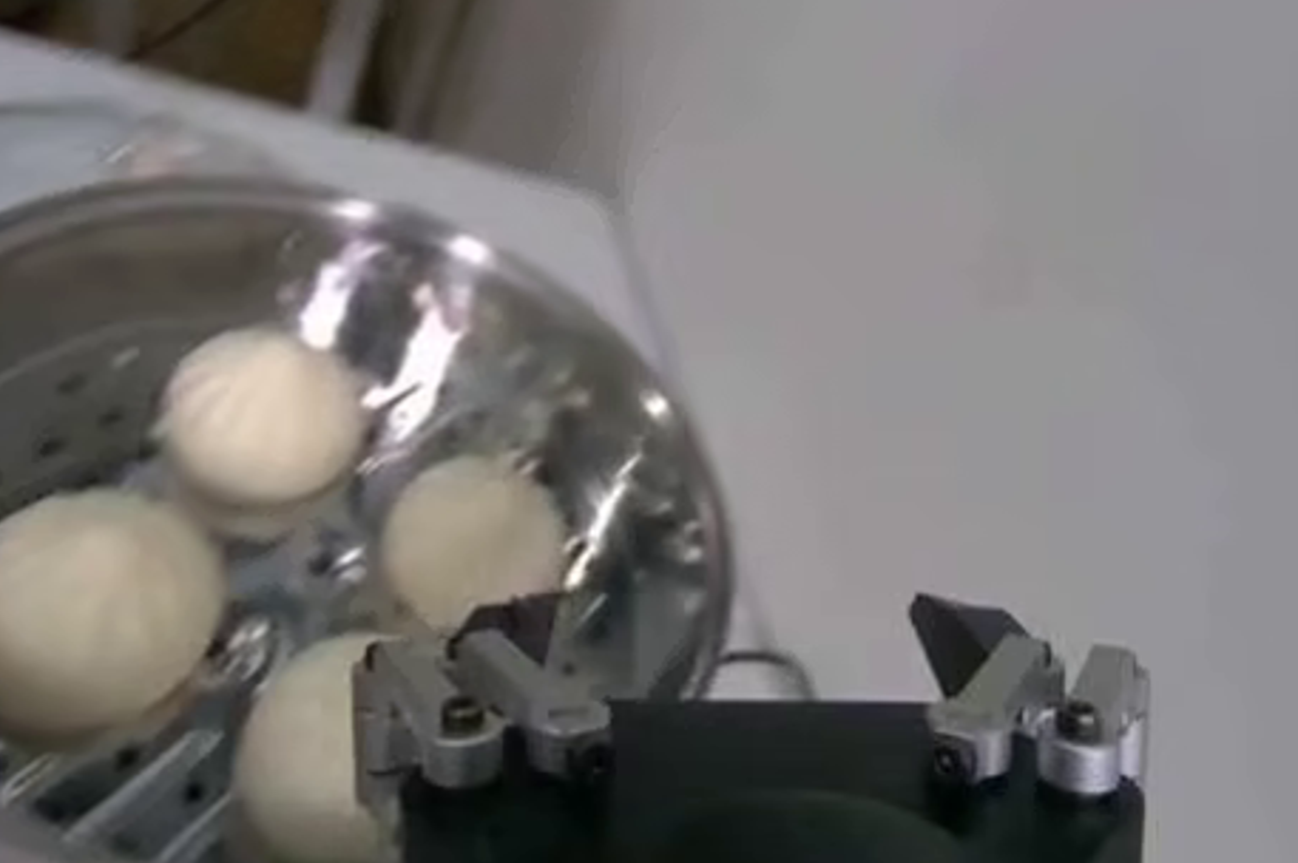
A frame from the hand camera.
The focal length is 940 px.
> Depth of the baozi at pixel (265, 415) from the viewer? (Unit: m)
0.366
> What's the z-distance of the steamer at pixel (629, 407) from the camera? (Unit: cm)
43.0
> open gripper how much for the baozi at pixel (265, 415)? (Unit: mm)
75
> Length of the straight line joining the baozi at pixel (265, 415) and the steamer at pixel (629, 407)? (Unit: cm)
15.2
